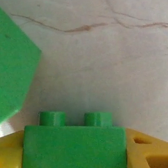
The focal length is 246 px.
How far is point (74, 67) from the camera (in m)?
0.083
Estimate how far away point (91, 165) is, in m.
0.069
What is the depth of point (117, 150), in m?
0.072
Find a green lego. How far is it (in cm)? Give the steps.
Location: (73, 163)
Opposite edges: (22, 160), (126, 160)
Size in pixels = 126 − 22 = 104 px
True size ≈ 2.9 cm
Depth = focal length × true size ÷ size in pixels = 246 × 2.9 ÷ 104 = 6.9 cm
